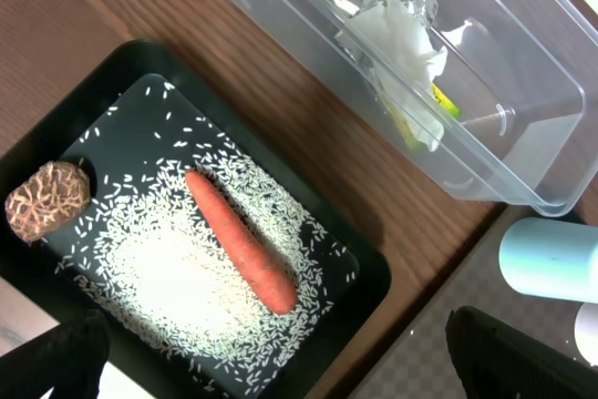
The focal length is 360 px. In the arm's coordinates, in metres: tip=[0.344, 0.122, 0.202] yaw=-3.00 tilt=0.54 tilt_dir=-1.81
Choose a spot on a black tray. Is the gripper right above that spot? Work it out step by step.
Black tray: at (22, 262)
Going straight down, the gripper lands at: (225, 252)
Gap right in the picture: about -0.148 m
Gap up in the picture: about -0.007 m
Picture right, in the arm's axes = (cos(yaw), sin(yaw)) = (cos(-3.00), sin(-3.00)) = (-0.990, -0.141)
Picture up, in the arm's axes = (-sin(yaw), cos(yaw)) = (0.141, -0.990)
Move = gap right * picture right + gap up * picture up = -0.148 * (-0.990, -0.141) + (-0.007) * (0.141, -0.990) = (0.146, 0.028) m
New position = tip + move = (0.344, 0.122) + (0.146, 0.028) = (0.490, 0.150) m
Length of the move = sqrt(0.146^2 + 0.028^2) = 0.149 m
Lined up (within 0.02 m)? 0.149 >= 0.02, so no
